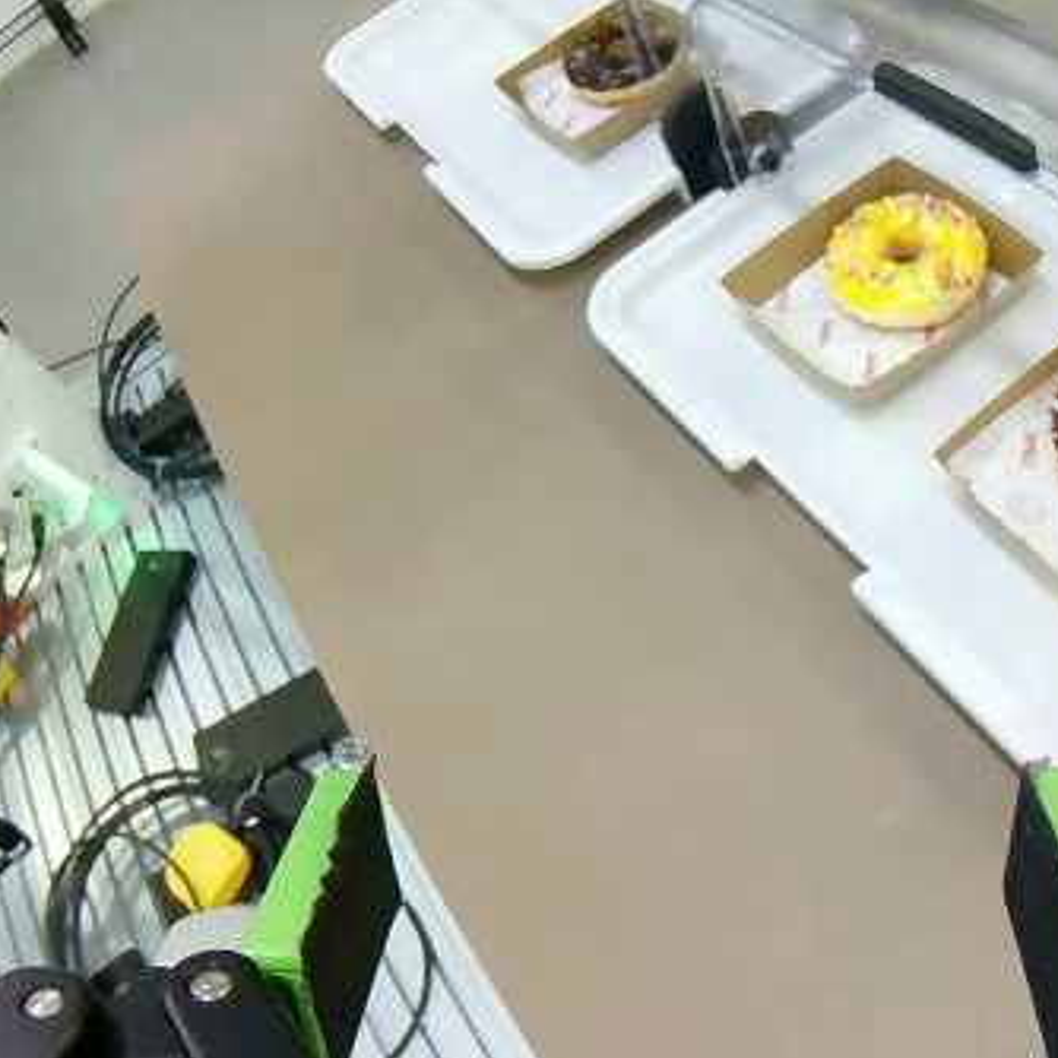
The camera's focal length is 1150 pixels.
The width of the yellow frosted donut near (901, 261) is 9cm.
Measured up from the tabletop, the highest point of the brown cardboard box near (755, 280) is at 3cm.
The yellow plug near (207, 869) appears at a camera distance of 72cm.
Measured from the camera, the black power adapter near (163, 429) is 100cm away.
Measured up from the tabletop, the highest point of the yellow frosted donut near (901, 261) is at 4cm.
